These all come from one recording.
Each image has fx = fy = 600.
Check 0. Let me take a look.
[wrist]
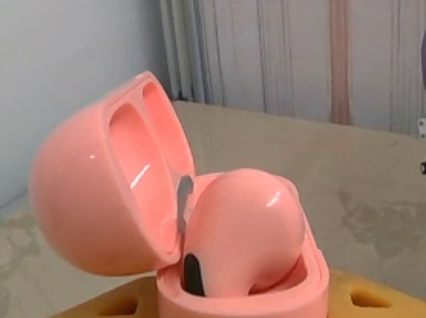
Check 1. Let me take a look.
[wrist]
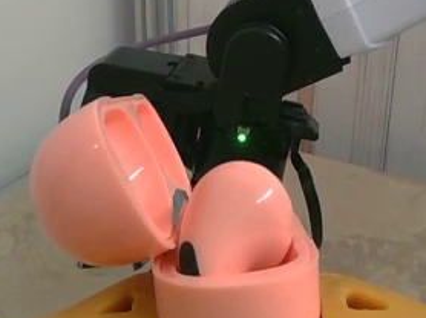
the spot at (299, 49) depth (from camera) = 31 cm
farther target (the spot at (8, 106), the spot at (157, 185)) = The spot at (8, 106)
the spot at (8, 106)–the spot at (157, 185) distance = 75 cm
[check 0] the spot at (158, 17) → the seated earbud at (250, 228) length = 92 cm
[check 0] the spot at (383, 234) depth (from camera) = 56 cm
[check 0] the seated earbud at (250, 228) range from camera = 8 cm
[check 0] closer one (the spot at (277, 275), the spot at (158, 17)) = The spot at (277, 275)
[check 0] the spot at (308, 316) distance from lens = 7 cm
